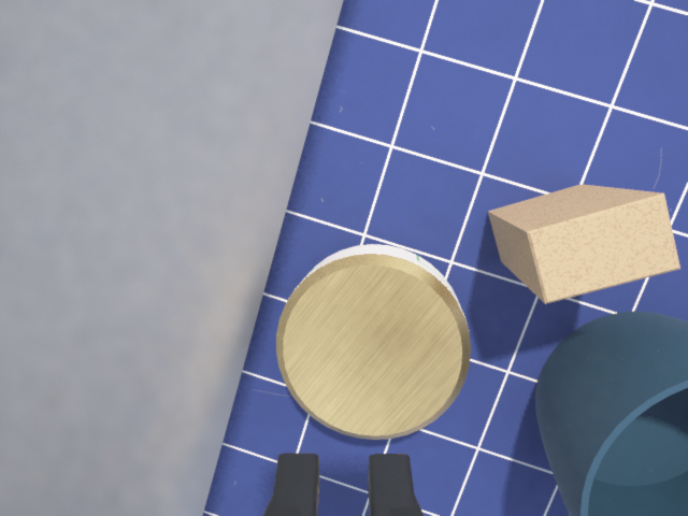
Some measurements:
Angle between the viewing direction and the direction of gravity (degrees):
12
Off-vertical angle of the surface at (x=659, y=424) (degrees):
90
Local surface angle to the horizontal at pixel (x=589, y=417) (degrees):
89
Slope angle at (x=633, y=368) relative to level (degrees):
89
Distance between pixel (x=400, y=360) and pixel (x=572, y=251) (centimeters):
9
